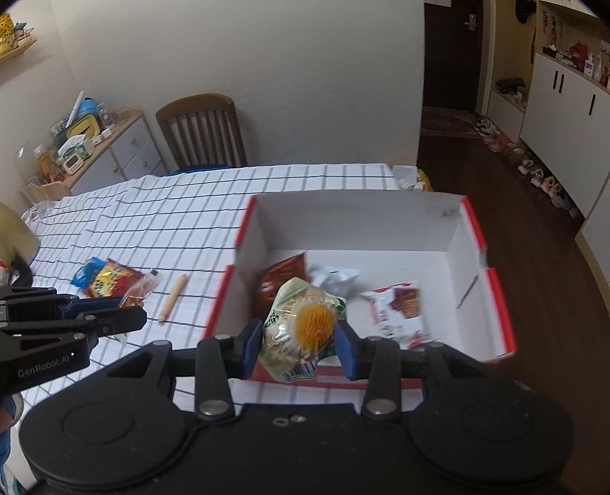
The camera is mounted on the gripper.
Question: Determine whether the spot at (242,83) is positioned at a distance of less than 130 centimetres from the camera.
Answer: yes

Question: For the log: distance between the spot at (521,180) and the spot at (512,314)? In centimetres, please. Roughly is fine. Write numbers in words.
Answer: one hundred twenty-three centimetres

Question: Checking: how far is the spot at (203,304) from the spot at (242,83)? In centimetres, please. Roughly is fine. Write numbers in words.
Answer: one hundred one centimetres

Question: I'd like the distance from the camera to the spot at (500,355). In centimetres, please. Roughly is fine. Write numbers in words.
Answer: nineteen centimetres

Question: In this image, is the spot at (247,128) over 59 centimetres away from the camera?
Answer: yes

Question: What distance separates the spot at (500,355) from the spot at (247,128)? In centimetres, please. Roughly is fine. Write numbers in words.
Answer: one hundred twenty-six centimetres

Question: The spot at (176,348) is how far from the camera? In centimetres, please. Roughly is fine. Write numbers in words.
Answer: thirty-four centimetres

